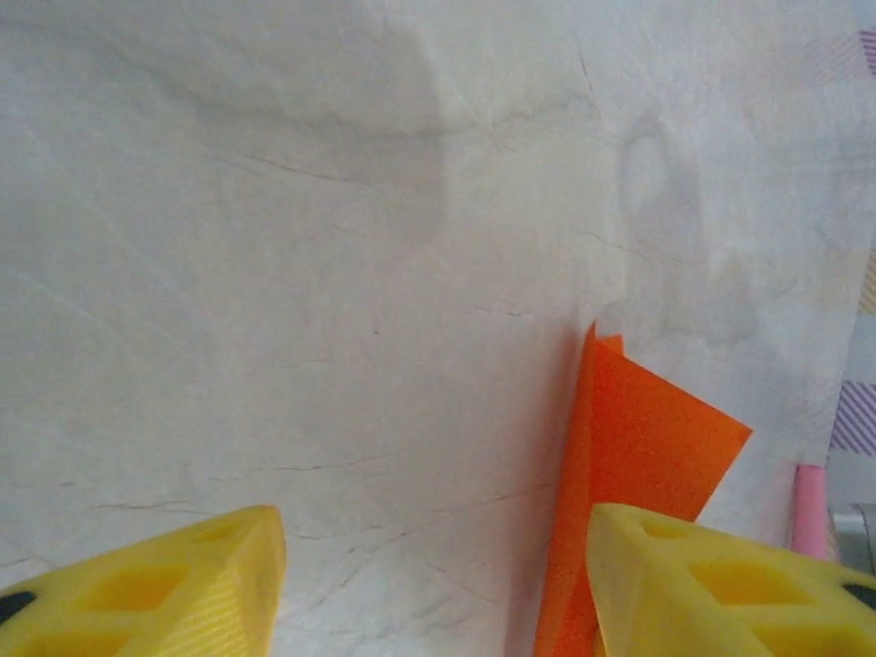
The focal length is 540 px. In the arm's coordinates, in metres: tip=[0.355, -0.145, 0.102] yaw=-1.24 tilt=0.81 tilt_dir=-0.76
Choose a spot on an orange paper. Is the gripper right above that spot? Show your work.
Orange paper: pixel (649, 448)
Going straight down, the gripper lands at: (237, 431)
Offset right in the image ≈ 0.171 m
Offset up in the image ≈ -0.035 m
Image right, in the arm's axes = (cos(yaw), sin(yaw)) = (cos(-1.24), sin(-1.24)) = (0.325, -0.946)
Image up, in the arm's axes = (-sin(yaw), cos(yaw)) = (0.946, 0.325)
Move = offset right × image right + offset up × image up = 0.171 × (0.325, -0.946) + (-0.035) × (0.946, 0.325) = (0.022, -0.173) m
Target = tip + move = (0.355, -0.145) + (0.022, -0.173) = (0.377, -0.318) m
Length of the move = √(0.022² + (-0.173)²) = 0.174 m
Lined up (within 0.02 m)? 0.174 ≥ 0.02, so no
